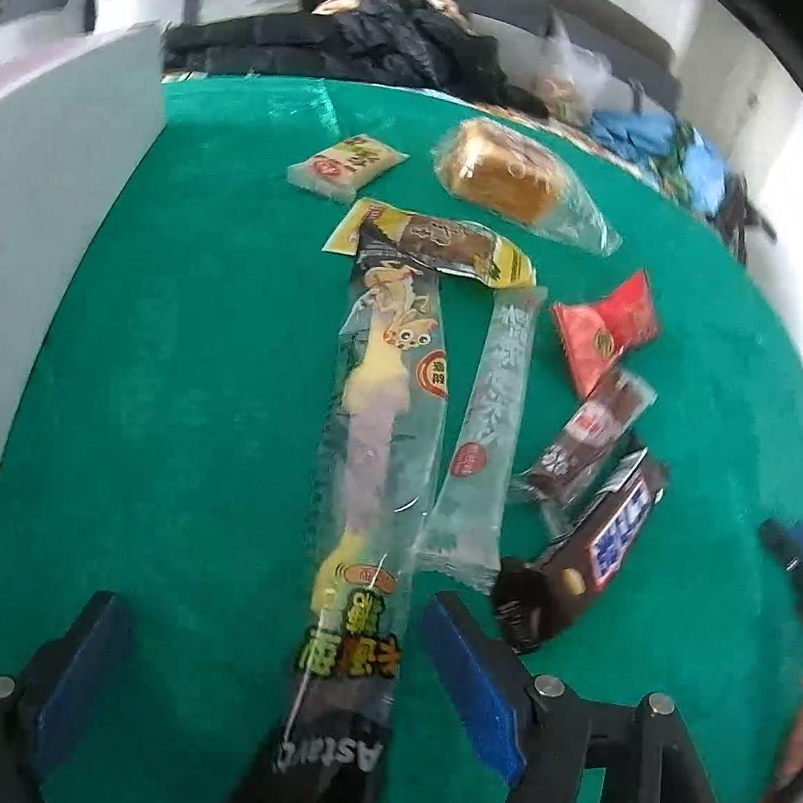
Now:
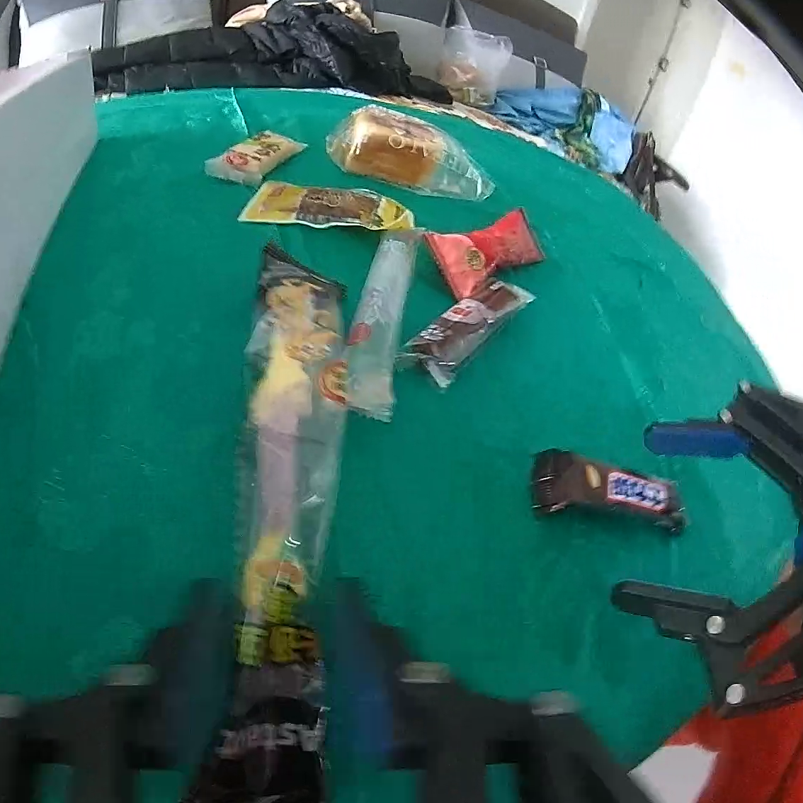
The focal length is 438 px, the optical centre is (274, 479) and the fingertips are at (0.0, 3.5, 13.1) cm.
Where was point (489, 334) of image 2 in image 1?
[612, 454]
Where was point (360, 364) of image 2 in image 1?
[469, 499]
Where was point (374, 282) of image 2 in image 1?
[490, 374]
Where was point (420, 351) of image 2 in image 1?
[539, 486]
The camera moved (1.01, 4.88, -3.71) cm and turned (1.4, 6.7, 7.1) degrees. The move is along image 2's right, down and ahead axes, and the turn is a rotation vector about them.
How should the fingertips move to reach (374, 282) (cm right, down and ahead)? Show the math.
In image 1: (490, 374)
Lens distortion: large, but it mostly cancels out here
Corrected for the turn = (490, 374) rotated by (-1.4, -6.7, -7.1) degrees = (416, 368)
Shift in y = 368 - 282 = 86 px
Pixels from centre = 368 - 479 = -111 px
Depth = (focal length * move down - pixels from centre * move ahead) / shift = (438 * 4.88 - (-111) * (-3.71)) / 86 = (2137.44 - 411.81) / 86 = 1725.63 / 86 = 20.1 cm
Right of the camera ~ 5.0 cm
Down from the camera ~ -9.9 cm
Offset = (right, down, depth) - fingertips = (5.0, -9.9, 20.1) - (0.0, 3.5, 13.1) = (5.0, -13.4, 7.0) cm
Between the fingers? no
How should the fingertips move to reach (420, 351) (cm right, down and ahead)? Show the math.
In image 1: (539, 486)
Lens distortion: large, but it mostly cancels out here
Corrected for the turn = (539, 486) rotated by (-1.4, -6.7, -7.1) degrees = (473, 468)
Shift in y = 468 - 351 = 117 px
Pixels from centre = 468 - 479 = -11 px
Depth = (focal length * move down - pixels from centre * move ahead) / shift = (438 * 4.88 - (-11) * (-3.71)) / 117 = (2137.44 - 40.81) / 117 = 2096.63 / 117 = 17.9 cm
Right of the camera ~ 6.4 cm
Down from the camera ~ -5.6 cm
Offset = (right, down, depth) - fingertips = (6.4, -5.6, 17.9) - (0.0, 3.5, 13.1) = (6.4, -9.1, 4.8) cm
Between the fingers? no
